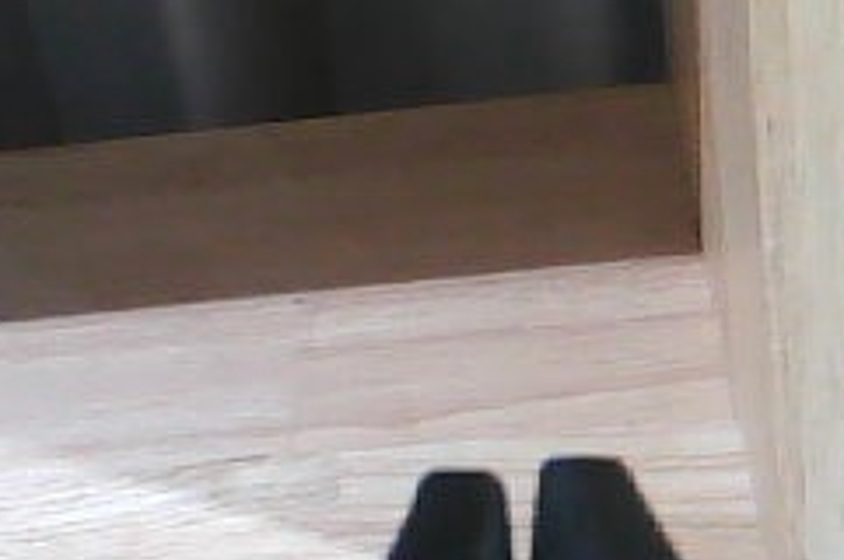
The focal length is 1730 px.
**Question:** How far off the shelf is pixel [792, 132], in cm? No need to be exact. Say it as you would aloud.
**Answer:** twelve centimetres

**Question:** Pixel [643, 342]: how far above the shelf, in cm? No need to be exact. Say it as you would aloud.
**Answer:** zero centimetres

